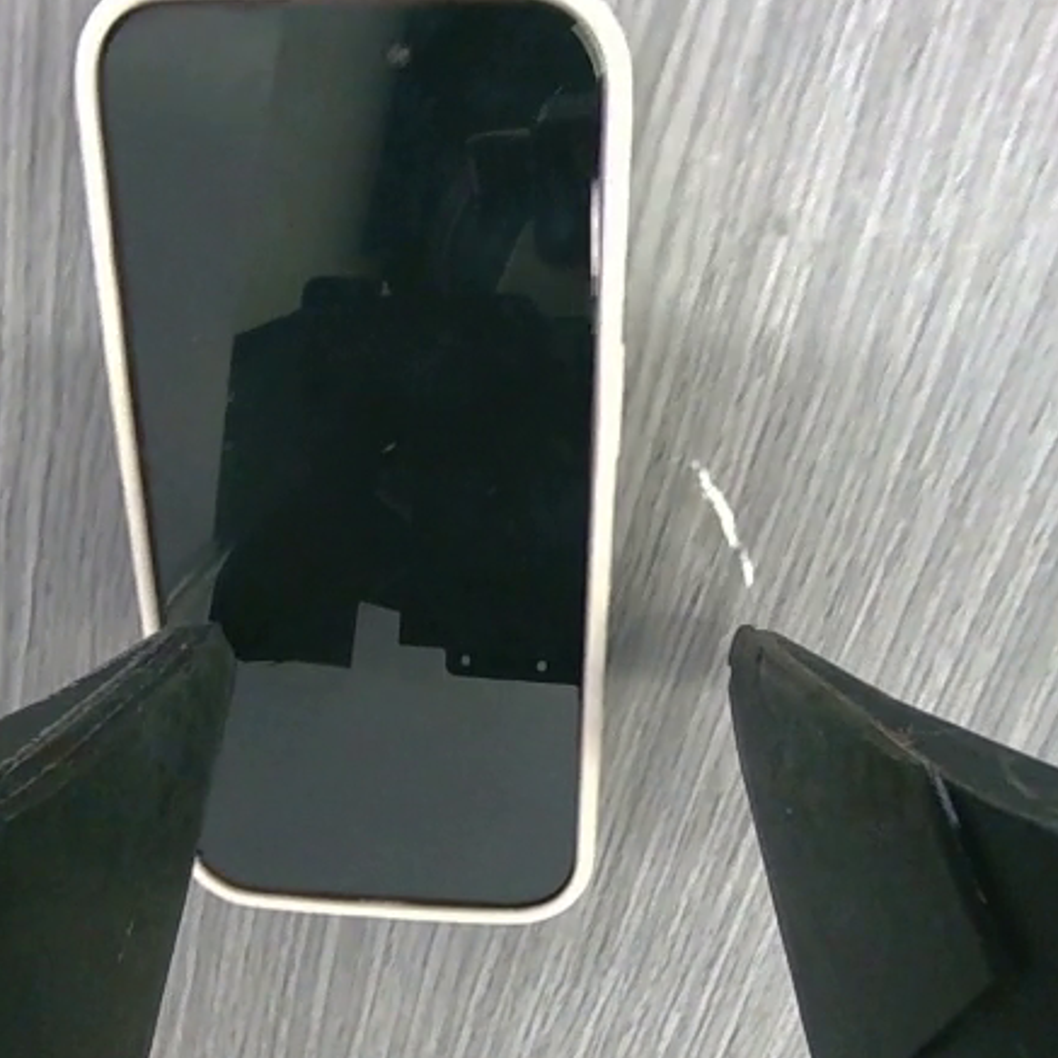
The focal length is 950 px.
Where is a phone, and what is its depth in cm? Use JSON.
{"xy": [354, 170], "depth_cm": 13.0}
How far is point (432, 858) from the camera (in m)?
0.168
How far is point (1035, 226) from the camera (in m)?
0.136
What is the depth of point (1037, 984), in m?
0.068
